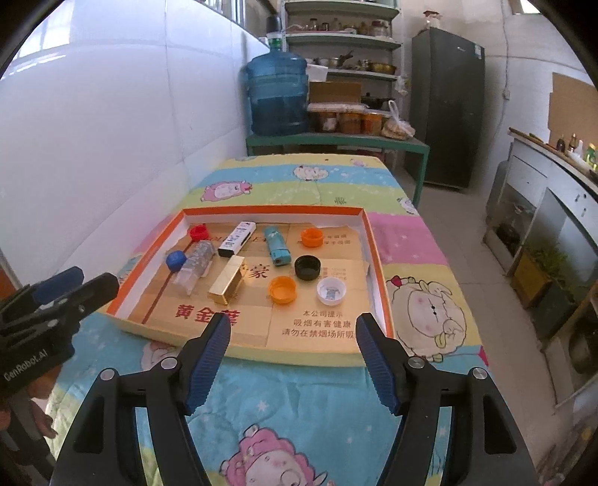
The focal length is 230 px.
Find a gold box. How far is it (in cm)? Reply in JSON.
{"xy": [221, 292], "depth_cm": 23.3}
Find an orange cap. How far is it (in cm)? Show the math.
Pixel: (283, 287)
Edge pixels: (268, 290), (295, 290)
Size in pixels = 295 − 268 = 27 px
Physical size ≈ 3.0 cm
Distance from the camera = focal length × physical size / size in pixels = 230 × 3.0 / 27 = 25.6 cm
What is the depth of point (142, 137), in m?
0.323
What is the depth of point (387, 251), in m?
0.304
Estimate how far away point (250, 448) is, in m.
0.131
